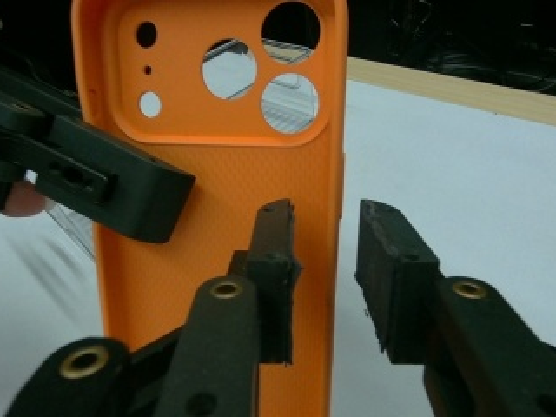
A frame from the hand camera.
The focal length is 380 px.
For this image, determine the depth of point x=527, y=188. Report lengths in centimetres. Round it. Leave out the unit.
28
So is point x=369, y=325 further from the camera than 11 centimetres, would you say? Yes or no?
yes
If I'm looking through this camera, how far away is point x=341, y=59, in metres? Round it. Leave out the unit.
0.09
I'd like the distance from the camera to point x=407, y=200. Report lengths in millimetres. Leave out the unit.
290
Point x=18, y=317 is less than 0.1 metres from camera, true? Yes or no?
no
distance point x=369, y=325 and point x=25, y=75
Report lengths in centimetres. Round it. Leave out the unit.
20
